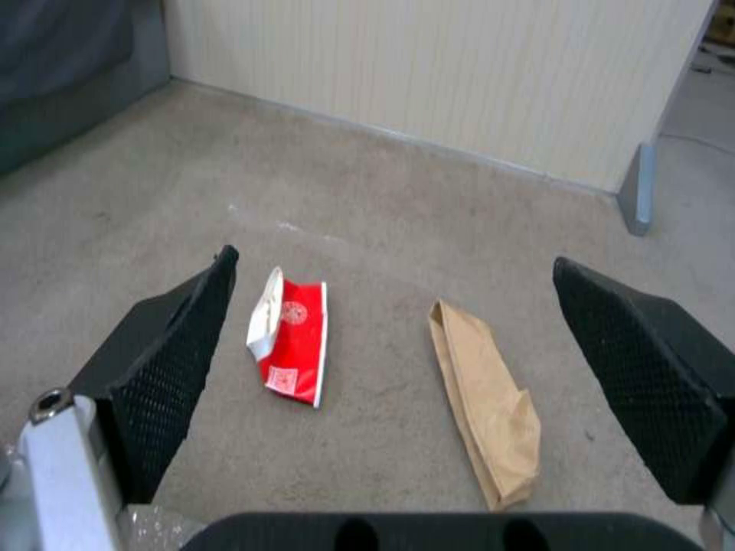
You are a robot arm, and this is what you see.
The tan paper bag measures 7.9 centimetres across.
Going straight from the red-and-white wrapper to the tan paper bag covers 24.7 centimetres.
